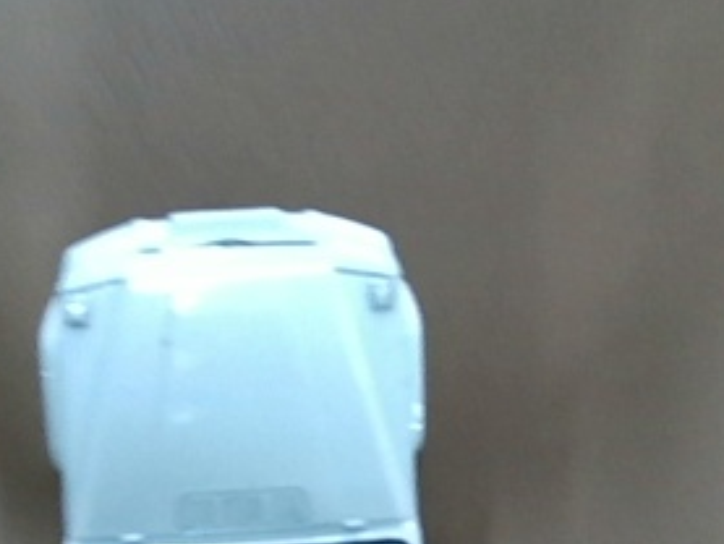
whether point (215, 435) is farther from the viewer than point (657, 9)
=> Nope
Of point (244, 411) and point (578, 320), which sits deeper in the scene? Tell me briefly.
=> Point (578, 320) is the farther one.
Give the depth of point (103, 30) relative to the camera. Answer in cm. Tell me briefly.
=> It's roughly 15.3 cm from the lens.
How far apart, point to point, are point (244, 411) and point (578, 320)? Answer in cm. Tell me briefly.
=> About 6.3 cm.
